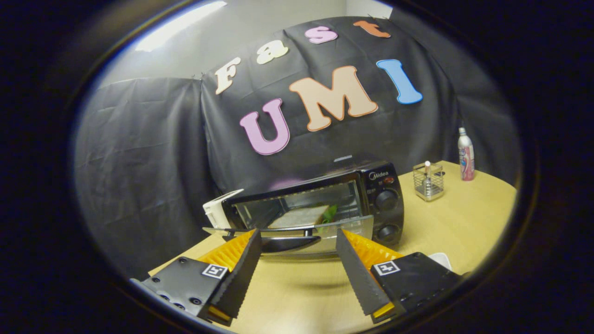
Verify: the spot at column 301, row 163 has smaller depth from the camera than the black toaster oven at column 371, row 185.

No

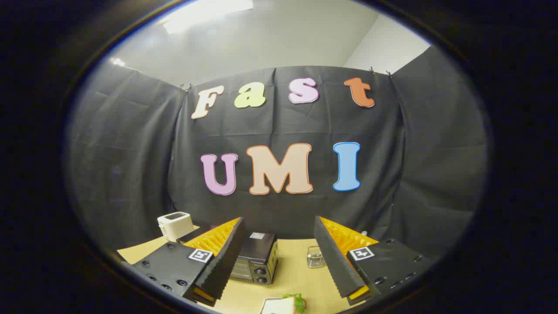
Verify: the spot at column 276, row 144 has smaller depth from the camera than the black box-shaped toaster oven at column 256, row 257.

No

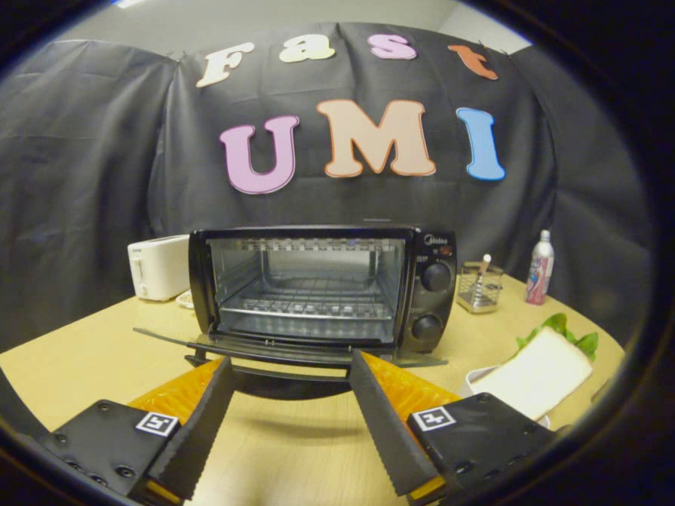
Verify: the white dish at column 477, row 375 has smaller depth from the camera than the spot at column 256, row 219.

Yes

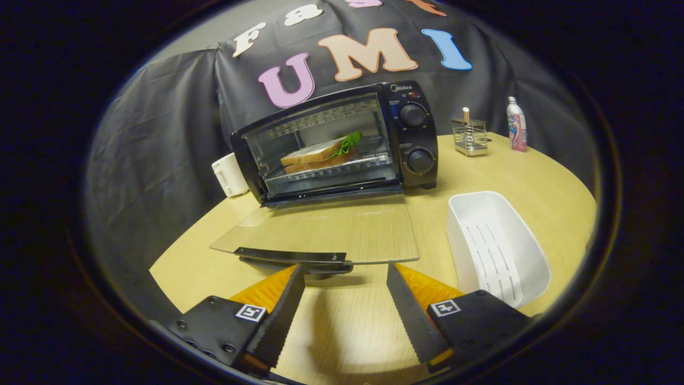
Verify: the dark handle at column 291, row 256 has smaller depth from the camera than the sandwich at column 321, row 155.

Yes

